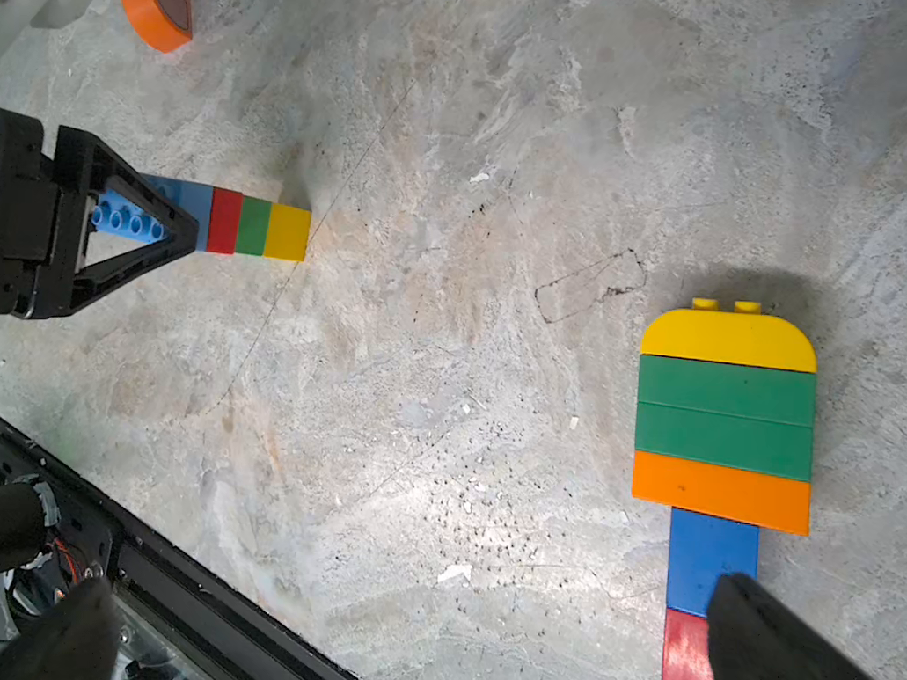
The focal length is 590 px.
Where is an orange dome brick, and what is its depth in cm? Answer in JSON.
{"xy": [159, 0], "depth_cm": 43.9}
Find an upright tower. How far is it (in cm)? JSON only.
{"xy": [262, 227], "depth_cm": 35.2}
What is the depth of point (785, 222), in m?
0.261
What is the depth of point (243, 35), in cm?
43.5
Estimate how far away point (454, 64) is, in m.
0.347
